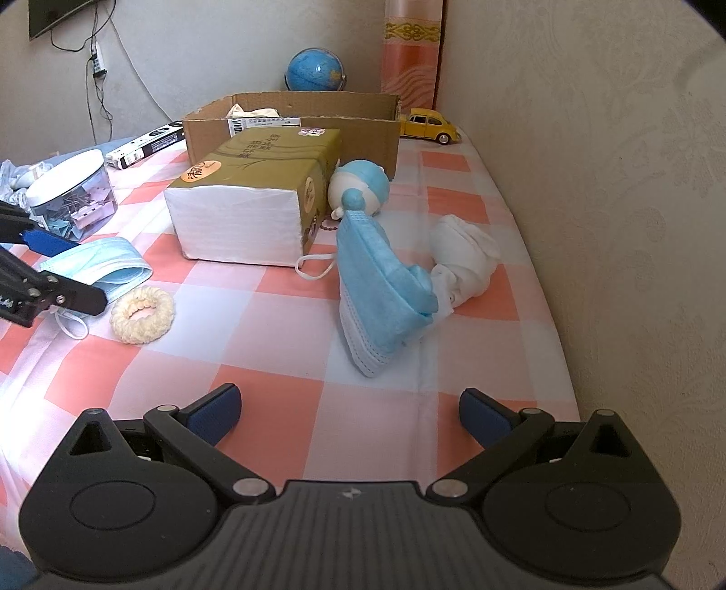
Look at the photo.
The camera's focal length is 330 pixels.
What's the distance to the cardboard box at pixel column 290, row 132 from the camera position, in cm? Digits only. 25.2
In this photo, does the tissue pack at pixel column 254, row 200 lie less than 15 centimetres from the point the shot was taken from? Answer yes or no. No.
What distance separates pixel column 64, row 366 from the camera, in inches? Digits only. 6.1
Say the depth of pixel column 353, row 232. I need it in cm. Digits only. 17.1
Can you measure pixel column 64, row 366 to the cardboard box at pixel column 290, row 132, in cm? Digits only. 24.6
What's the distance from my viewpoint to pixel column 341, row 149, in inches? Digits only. 11.5
